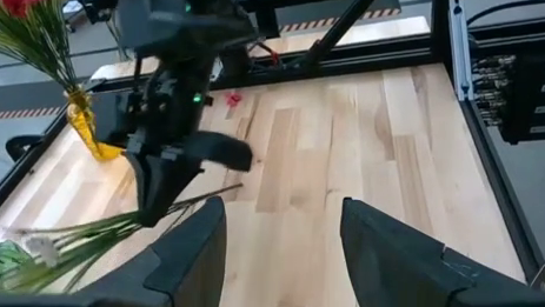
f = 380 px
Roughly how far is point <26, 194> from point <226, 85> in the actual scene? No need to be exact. 0.40 metres.
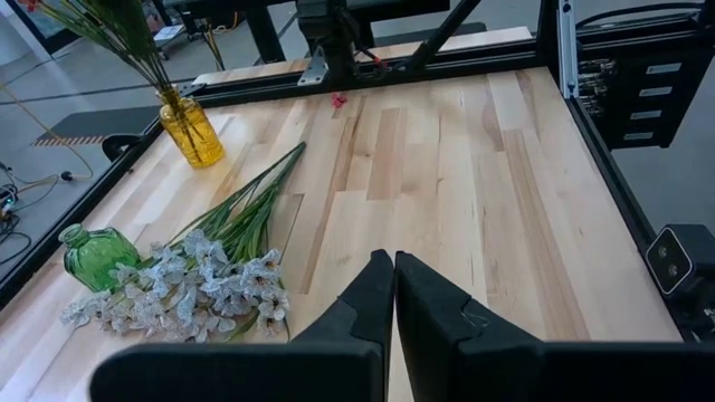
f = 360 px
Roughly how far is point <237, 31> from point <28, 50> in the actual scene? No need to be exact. 2.81 metres.
